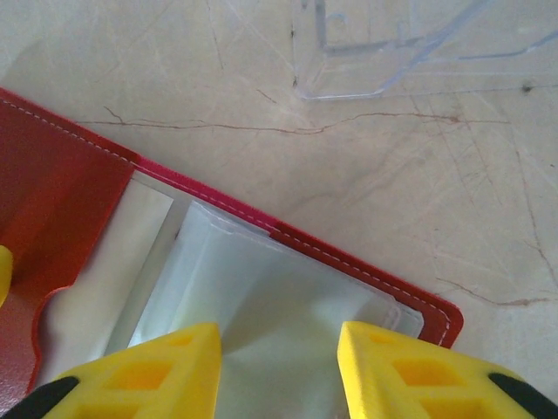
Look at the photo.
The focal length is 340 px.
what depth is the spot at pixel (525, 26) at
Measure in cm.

It's roughly 9.0 cm from the lens.

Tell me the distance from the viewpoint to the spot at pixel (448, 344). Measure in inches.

It's about 3.8 in away.

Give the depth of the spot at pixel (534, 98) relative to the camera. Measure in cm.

It's 9.1 cm away.

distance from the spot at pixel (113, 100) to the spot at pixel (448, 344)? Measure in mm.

The distance is about 121 mm.

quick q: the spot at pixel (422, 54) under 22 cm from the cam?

Yes

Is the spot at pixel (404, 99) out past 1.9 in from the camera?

Yes

